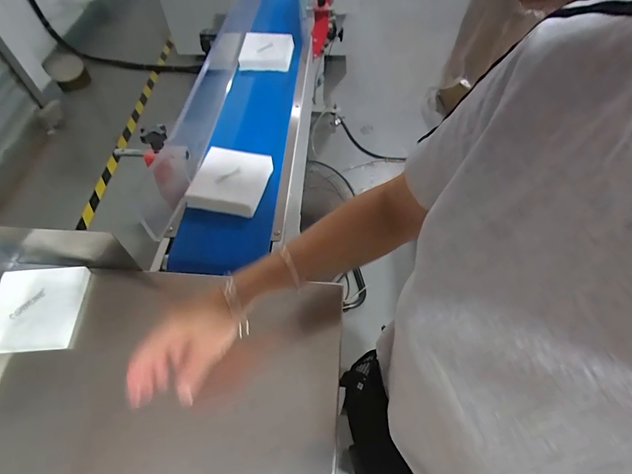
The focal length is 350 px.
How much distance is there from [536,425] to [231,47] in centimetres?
93.6

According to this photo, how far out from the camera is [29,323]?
0.481 meters

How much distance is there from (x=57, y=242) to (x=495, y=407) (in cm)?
54.2

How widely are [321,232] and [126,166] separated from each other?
5.177 ft

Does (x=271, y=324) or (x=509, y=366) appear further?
(x=271, y=324)

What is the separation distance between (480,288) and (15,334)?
0.572 metres

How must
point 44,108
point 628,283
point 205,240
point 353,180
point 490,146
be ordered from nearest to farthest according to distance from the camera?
point 628,283 → point 490,146 → point 205,240 → point 353,180 → point 44,108

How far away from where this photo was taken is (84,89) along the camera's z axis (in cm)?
224.0

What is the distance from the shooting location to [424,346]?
248 mm

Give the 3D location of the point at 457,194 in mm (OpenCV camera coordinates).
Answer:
(93, -28, 233)

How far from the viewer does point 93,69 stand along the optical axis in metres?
2.252

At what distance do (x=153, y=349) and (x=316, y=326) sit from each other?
270 millimetres

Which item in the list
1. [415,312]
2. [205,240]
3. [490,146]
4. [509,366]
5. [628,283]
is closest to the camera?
[628,283]

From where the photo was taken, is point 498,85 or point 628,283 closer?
point 628,283

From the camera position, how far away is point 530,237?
0.191 meters

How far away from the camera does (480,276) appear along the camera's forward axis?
8.42 inches

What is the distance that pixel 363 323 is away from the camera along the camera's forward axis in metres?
1.369

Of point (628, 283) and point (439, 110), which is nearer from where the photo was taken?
point (628, 283)

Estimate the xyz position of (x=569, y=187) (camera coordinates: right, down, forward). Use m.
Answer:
(0.127, -0.025, 0.177)

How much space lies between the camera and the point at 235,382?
0.600 metres

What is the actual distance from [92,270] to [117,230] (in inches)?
53.14

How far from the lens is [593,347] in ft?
0.523

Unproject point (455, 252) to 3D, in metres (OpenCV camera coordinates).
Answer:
(0.090, 0.010, 0.230)
